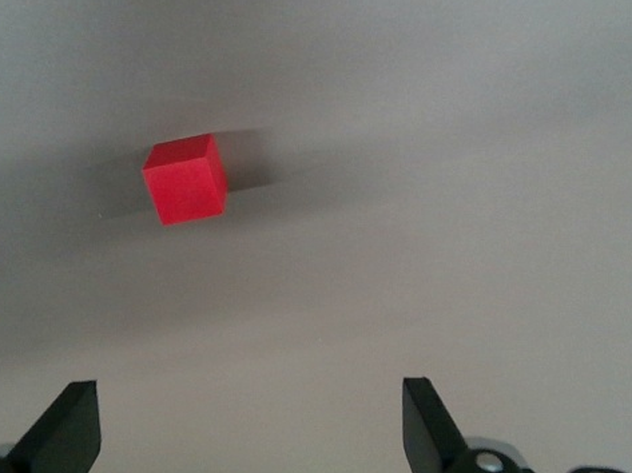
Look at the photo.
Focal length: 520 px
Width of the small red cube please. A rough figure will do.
about 4 cm
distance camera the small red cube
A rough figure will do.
about 27 cm
